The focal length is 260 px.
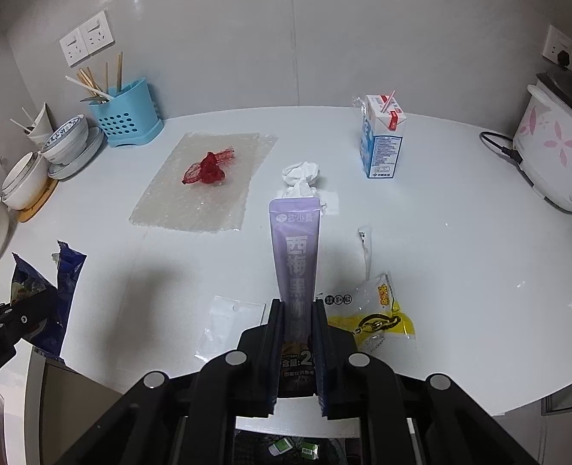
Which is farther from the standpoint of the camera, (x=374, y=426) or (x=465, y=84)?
(x=465, y=84)

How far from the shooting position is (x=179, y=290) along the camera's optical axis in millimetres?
294

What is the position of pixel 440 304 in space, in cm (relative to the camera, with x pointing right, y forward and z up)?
(17.2, 25.1, -8.0)

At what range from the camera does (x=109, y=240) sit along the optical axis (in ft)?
1.157

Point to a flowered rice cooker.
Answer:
(567, 152)

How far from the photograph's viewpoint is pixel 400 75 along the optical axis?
40.8 cm

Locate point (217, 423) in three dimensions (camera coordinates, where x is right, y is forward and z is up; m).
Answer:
(-0.016, 0.047, -0.043)

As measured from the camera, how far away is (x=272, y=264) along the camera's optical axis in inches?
11.91

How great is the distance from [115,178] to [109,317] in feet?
0.976

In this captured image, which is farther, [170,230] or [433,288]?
[170,230]

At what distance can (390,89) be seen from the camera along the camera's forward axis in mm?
438

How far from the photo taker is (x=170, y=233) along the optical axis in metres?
0.344

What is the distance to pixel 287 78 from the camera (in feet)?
1.493

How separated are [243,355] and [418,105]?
0.561m

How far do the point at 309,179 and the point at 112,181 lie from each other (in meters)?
0.399

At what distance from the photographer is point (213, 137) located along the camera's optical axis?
46.0 centimetres

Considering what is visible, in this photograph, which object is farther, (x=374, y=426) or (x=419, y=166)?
(x=419, y=166)

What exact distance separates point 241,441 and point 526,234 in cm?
72.6
